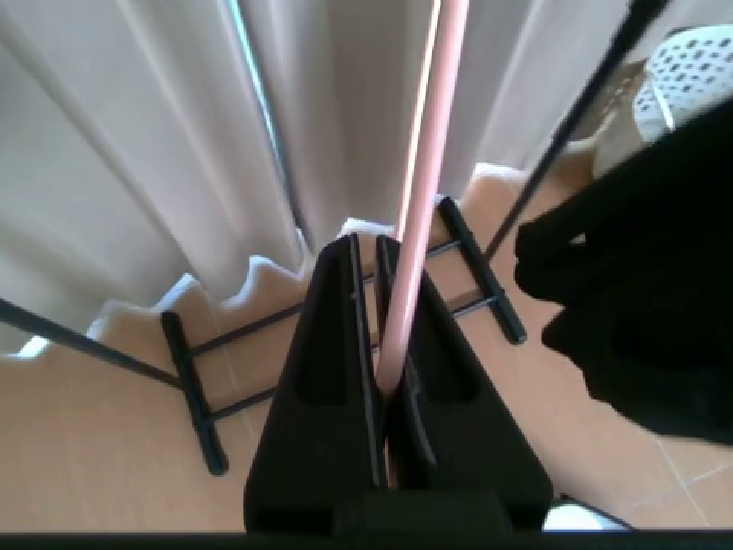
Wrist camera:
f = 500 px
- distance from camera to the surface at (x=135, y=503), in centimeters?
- 105.5 centimeters
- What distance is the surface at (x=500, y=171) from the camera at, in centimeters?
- 132.3 centimeters
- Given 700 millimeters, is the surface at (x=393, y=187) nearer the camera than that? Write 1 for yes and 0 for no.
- 0
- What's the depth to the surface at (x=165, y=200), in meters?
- 0.788 meters
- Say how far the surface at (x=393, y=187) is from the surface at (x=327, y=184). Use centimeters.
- 15.6 centimeters
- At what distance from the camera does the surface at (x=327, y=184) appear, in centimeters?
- 99.5 centimeters
